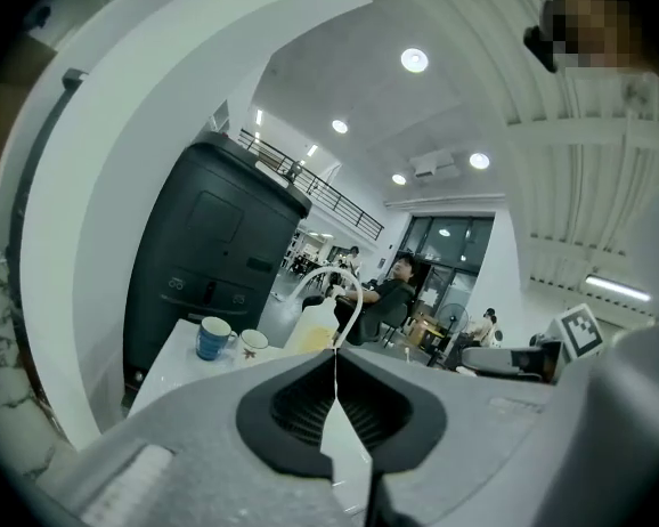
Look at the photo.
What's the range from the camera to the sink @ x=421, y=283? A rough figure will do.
I don't see any sink in this image.

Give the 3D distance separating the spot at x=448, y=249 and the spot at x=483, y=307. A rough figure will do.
Somewhere around 2.2 m.

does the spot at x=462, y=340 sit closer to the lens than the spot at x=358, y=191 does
Yes

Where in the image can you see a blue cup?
x=216, y=338

